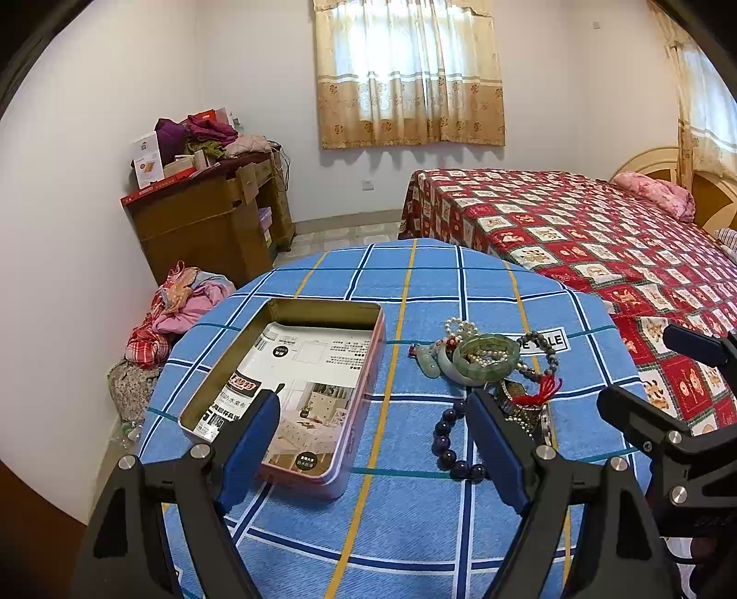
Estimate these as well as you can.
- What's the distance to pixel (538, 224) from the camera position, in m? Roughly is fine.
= 0.59
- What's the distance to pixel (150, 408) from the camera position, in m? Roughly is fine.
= 0.25
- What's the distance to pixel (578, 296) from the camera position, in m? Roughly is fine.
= 0.30
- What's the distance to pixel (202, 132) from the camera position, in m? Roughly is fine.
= 1.05
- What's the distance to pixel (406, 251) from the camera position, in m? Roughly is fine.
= 0.48
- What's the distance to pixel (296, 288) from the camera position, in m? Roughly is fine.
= 0.42
